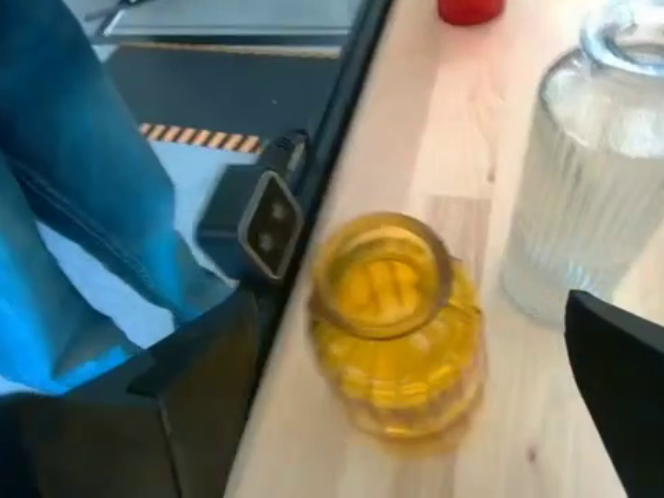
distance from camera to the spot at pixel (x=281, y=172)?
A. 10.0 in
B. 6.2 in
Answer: A
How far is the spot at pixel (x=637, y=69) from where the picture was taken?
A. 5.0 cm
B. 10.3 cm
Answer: B
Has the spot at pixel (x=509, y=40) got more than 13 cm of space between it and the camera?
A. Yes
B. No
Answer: A
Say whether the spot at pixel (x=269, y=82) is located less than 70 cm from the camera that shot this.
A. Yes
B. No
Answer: B
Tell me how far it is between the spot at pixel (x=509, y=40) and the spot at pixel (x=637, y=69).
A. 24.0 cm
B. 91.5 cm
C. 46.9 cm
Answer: A
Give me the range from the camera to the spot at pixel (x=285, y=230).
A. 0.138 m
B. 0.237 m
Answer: B
